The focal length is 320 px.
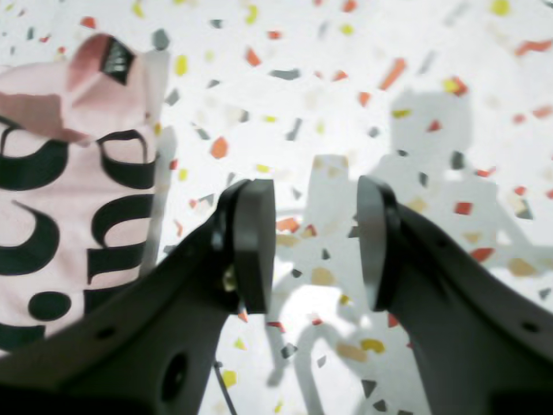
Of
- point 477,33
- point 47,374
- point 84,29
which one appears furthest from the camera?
point 84,29

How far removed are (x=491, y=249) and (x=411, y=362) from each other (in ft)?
0.26

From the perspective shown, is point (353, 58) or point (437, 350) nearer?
point (437, 350)

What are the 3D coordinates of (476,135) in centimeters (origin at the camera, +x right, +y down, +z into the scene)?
(11.2, -4.1, 16.5)

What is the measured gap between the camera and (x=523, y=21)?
0.16 metres

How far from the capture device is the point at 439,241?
7.6 cm

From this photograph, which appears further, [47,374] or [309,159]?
[309,159]

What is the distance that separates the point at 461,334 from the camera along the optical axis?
2.27 inches

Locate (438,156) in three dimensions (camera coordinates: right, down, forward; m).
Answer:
(0.093, -0.029, 0.171)

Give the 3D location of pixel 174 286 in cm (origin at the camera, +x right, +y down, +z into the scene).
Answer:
(-2.2, 1.7, 7.1)

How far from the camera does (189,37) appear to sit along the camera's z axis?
8.63 inches

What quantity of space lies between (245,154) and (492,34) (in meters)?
0.16

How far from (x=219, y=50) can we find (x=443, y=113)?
14.8 cm

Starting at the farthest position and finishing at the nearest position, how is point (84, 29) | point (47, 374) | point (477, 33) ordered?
point (84, 29), point (477, 33), point (47, 374)

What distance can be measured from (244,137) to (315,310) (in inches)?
4.64

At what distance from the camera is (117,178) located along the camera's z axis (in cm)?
20.4

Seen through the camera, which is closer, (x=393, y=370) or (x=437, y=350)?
(x=437, y=350)

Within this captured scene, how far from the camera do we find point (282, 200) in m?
0.20

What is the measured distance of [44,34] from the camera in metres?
0.25

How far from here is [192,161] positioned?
0.715 feet

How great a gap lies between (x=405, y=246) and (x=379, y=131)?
120 mm

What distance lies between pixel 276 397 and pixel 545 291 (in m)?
0.17

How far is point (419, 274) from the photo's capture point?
0.236ft
